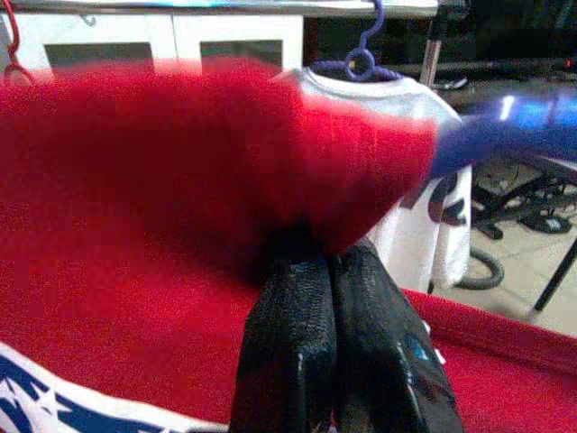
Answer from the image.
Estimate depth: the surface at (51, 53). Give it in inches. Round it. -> 32
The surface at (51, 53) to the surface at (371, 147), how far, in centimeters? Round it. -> 98
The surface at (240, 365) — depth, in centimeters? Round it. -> 6
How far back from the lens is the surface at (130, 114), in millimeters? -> 67
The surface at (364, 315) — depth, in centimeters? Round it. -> 6
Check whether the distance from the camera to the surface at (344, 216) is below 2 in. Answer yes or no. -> No.
